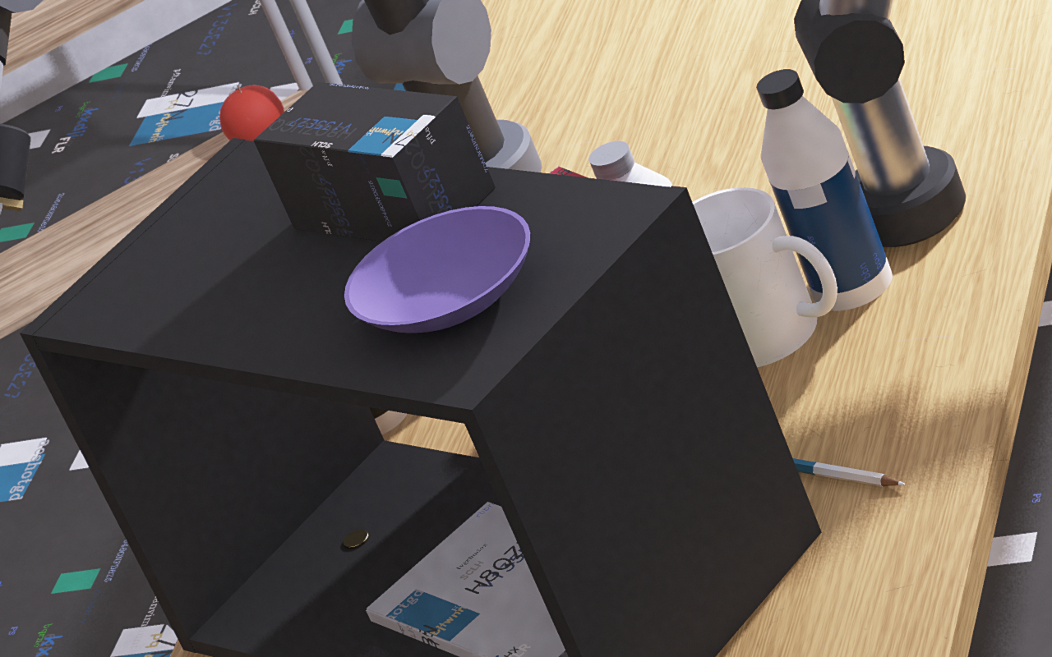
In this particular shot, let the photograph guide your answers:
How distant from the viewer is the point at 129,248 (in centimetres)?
243.5

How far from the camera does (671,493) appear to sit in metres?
2.268

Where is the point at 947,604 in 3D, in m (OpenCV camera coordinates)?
(0.260, 0.170, 2.279)

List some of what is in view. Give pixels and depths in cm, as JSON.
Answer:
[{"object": "bottle", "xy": [820, 192], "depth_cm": 253.6}, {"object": "coin", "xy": [355, 539], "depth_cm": 254.3}]

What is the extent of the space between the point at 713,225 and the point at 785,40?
384mm

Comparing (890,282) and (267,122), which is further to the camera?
(267,122)

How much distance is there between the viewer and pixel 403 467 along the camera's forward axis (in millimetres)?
2600

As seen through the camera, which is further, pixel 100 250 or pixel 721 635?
pixel 100 250

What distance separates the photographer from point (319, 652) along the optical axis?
2.451 m

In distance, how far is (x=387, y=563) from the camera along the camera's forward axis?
250.8cm

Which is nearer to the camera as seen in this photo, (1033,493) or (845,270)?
(845,270)

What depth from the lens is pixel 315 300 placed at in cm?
229.2

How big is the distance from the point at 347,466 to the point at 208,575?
0.146 metres

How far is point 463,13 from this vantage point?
2.815 metres

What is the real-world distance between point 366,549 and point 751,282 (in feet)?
1.052

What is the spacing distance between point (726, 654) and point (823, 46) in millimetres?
467

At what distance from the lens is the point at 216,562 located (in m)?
2.529

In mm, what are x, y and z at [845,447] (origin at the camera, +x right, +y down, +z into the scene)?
(212, 79, 2453)
